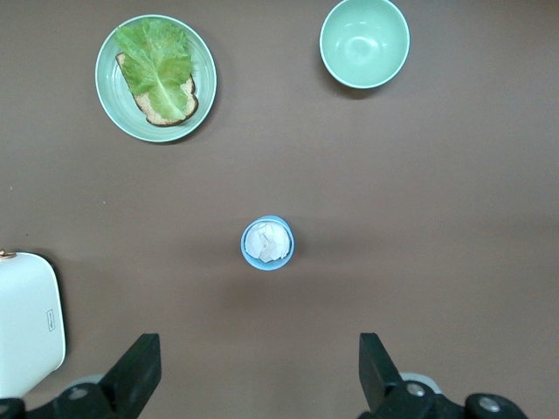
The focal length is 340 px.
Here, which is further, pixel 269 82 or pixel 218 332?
pixel 218 332

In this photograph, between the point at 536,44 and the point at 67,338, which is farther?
the point at 67,338

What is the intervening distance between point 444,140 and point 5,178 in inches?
30.53

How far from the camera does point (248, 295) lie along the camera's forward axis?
62.3 centimetres

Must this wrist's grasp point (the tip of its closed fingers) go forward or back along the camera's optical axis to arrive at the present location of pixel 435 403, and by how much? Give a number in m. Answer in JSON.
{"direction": "back", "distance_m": 0.066}

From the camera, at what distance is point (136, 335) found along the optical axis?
2.105 feet

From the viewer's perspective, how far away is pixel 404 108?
56.7 cm

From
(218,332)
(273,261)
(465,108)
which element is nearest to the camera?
(273,261)

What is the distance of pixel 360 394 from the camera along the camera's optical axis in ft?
2.125

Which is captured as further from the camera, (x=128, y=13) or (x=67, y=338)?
(x=67, y=338)

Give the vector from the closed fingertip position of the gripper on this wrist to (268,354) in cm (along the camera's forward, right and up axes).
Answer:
(47.6, -1.6, -20.6)

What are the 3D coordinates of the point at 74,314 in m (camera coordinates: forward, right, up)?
(0.639, -0.395, -0.193)

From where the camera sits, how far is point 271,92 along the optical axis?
0.569 metres

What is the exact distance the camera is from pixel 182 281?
62.3 centimetres

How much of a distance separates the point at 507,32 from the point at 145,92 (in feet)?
1.963

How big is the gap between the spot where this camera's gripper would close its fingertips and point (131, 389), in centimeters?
6.1

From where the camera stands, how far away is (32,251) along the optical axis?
0.622m

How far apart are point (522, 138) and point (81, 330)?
0.871m

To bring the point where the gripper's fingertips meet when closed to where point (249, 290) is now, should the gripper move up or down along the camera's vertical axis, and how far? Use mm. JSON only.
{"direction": "down", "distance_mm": 79}

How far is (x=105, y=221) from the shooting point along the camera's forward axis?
0.610 meters

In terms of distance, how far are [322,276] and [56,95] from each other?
563 mm

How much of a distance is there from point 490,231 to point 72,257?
75.8 centimetres

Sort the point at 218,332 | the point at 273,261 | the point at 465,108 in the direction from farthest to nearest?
the point at 218,332
the point at 465,108
the point at 273,261

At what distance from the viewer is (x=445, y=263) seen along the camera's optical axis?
605 millimetres

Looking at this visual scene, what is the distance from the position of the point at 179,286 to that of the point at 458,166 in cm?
54.1

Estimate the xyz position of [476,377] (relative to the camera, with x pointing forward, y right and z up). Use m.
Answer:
(0.636, 0.369, -0.312)

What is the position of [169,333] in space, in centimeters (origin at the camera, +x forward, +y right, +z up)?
(63.9, -21.5, -22.7)
